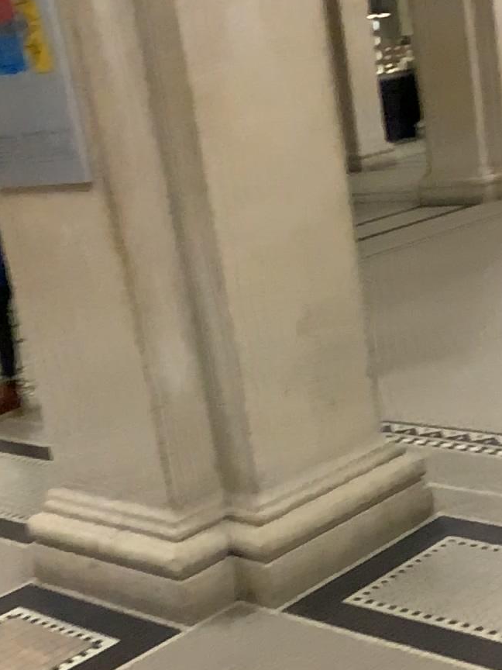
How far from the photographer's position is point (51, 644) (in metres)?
3.30

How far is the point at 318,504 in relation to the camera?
135 inches

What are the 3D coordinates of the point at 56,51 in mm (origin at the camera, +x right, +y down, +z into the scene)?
(-474, -696, 3151)

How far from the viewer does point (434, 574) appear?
3.30 meters

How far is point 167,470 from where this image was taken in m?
3.39

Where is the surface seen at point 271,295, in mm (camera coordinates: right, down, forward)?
(58, -107, 3366)

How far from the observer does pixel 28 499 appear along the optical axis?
4.65 m

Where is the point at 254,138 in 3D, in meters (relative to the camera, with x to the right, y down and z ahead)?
(0.01, -0.52, 3.30)

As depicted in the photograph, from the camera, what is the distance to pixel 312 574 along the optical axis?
3390 mm

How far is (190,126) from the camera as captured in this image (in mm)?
3171

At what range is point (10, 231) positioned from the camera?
3504 millimetres

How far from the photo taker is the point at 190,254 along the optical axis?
128 inches
